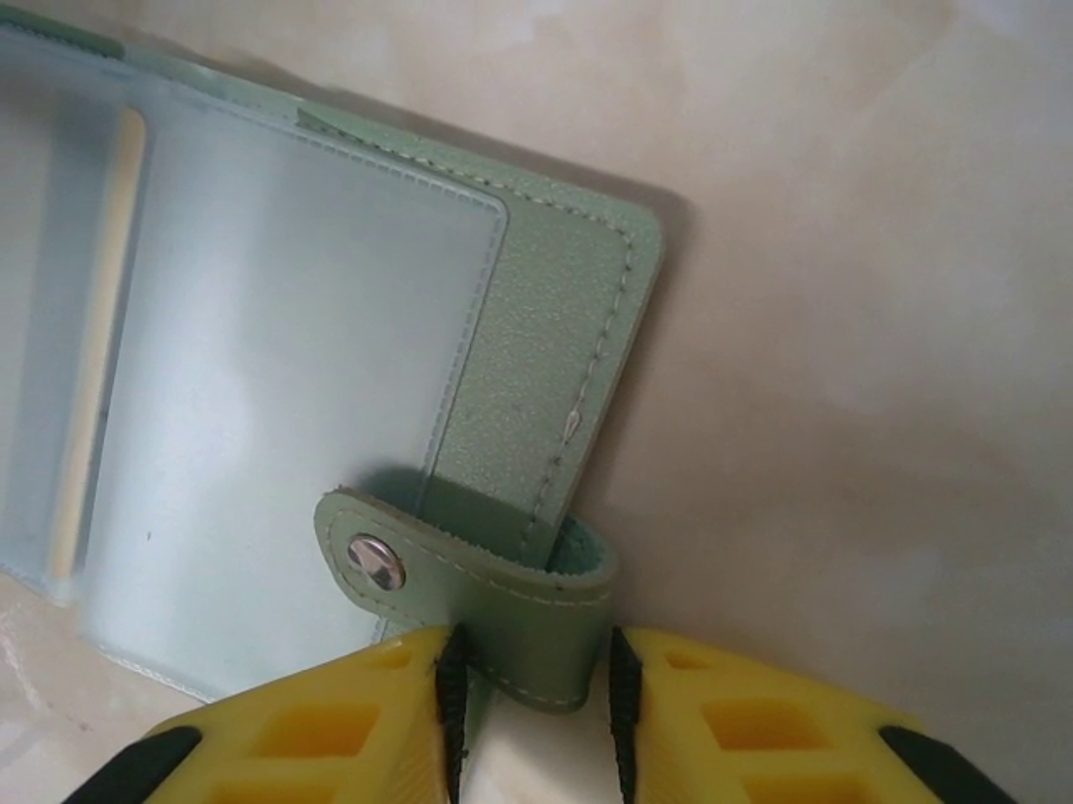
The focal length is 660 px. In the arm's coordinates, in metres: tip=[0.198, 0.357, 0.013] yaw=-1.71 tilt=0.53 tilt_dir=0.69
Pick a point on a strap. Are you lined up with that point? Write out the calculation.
Strap: at (533, 623)
Going straight down, the gripper lands at: (541, 658)
Gap right in the picture ≈ 0.002 m
Gap up in the picture ≈ 0.008 m
Picture right, in the arm's axes = (cos(yaw), sin(yaw)) = (cos(-1.71), sin(-1.71)) = (-0.139, -0.990)
Picture up, in the arm's axes = (-sin(yaw), cos(yaw)) = (0.990, -0.139)
Move = gap right × picture right + gap up × picture up = 0.002 × (-0.139, -0.990) + 0.008 × (0.990, -0.139) = (0.008, -0.003) m
Target = tip + move = (0.198, 0.357) + (0.008, -0.003) = (0.206, 0.354) m
Distance to move = √(0.008² + (-0.003)²) = 0.009 m
Lined up (within 0.02 m)? 0.009 < 0.02, so yes
